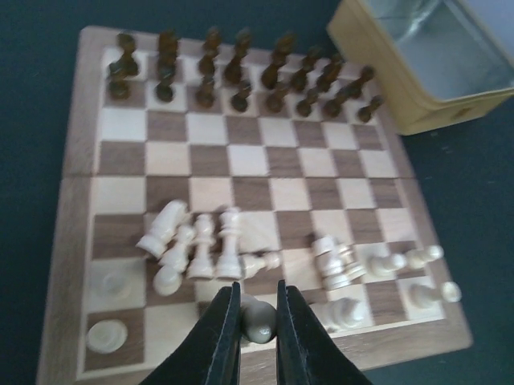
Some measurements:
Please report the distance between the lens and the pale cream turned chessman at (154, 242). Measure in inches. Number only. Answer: 7.4
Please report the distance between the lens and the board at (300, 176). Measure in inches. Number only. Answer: 10.1
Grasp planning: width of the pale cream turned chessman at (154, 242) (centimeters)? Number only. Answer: 1.5
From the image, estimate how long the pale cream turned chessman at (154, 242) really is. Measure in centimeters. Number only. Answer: 3.7
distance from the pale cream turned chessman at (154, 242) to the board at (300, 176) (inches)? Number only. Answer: 5.0
